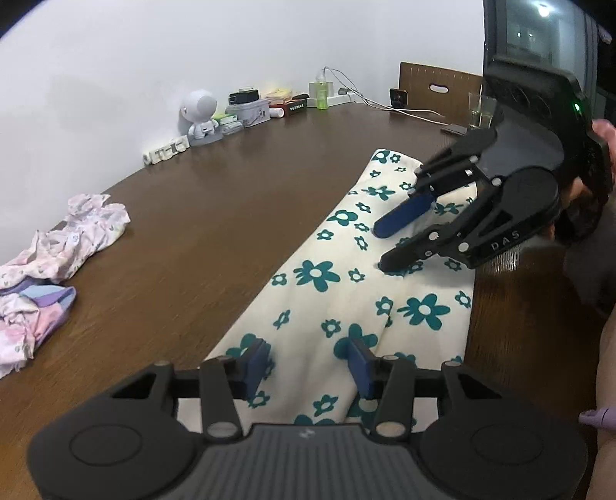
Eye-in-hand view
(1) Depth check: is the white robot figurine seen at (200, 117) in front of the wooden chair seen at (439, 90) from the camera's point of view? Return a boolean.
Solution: true
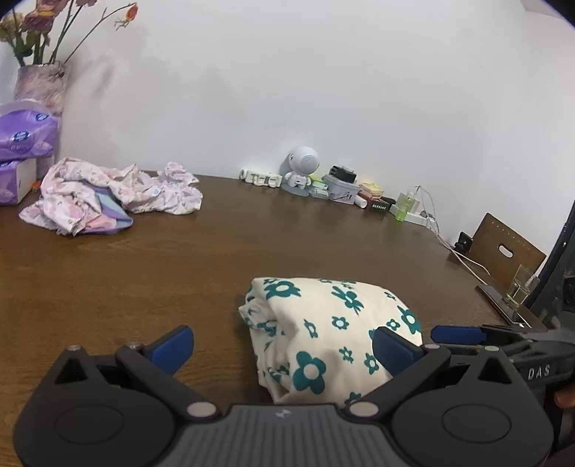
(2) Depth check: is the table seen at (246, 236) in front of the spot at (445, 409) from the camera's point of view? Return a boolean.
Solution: false
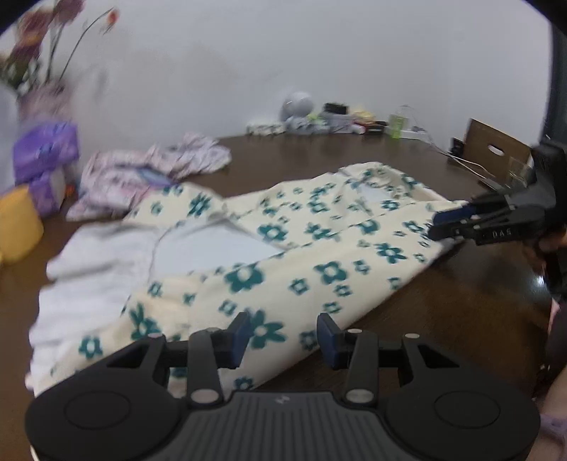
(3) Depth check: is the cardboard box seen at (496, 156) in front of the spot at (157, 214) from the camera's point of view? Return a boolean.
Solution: false
